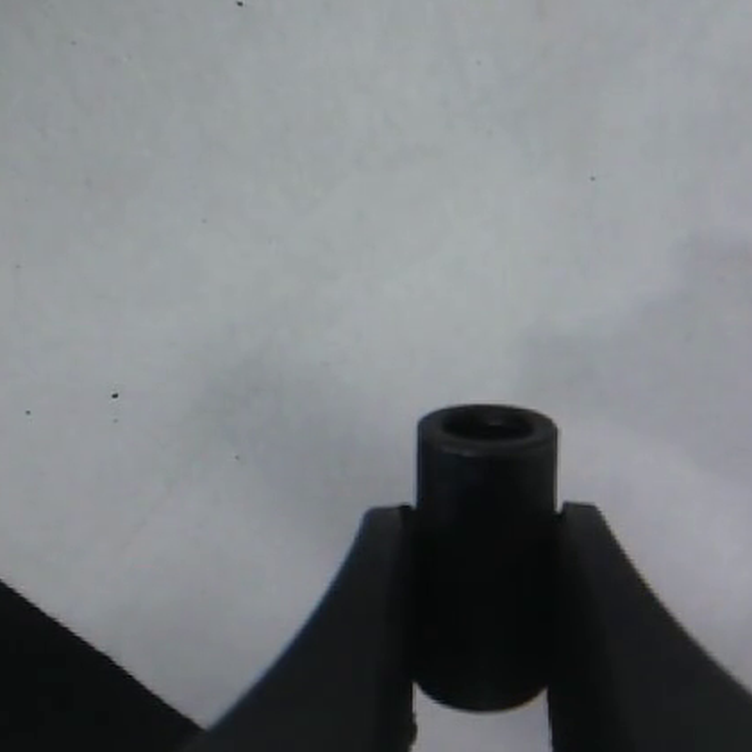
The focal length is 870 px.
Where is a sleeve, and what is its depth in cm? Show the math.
Position in the image: (484, 554)
Opposite edges: (486, 404), (486, 710)
Size in pixels = 710 − 404 = 306 px
Actual size ≈ 4.1 cm
Depth = focal length × actual size ÷ size in pixels = 870 × 4.1 ÷ 306 = 11.7 cm
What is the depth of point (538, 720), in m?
0.251
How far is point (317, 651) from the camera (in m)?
0.082
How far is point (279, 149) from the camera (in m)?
0.224
